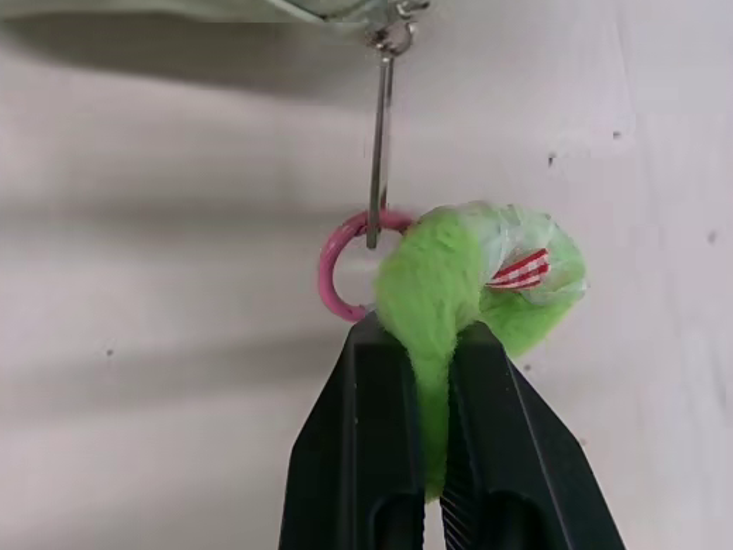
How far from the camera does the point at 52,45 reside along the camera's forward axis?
12.5 centimetres

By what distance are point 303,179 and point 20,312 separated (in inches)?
3.03

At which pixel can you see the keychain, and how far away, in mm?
(471, 279), 83 mm

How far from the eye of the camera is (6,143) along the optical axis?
0.12m

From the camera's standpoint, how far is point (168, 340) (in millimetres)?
138

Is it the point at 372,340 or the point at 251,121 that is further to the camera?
the point at 251,121

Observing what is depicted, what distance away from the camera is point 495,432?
66mm

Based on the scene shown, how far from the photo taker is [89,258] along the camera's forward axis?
0.13m

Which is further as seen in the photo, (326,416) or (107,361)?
(107,361)

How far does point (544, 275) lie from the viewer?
0.11 m

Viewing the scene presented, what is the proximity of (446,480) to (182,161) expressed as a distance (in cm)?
10.5

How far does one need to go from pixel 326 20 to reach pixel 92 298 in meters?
0.08

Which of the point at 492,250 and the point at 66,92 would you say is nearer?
the point at 492,250

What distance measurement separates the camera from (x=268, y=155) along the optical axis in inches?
6.00

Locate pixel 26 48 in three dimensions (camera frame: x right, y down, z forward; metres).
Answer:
(-0.076, -0.051, 0.122)

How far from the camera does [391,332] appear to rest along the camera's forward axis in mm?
78

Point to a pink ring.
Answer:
(339, 271)

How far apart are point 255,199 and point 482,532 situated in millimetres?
109

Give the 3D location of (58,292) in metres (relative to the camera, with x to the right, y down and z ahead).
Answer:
(-0.071, 0.004, 0.127)
